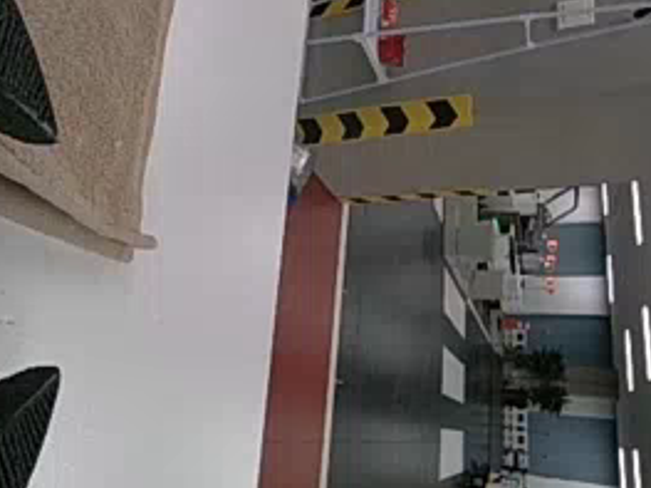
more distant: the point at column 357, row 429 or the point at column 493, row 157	The point at column 357, row 429.
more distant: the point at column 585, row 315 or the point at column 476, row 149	The point at column 585, row 315.
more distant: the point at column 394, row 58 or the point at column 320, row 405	The point at column 320, row 405.
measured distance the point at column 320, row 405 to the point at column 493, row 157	1.51 meters.
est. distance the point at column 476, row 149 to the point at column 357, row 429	1.91 meters.
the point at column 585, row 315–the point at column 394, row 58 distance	13.52 meters.
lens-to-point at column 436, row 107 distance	2.22 meters.
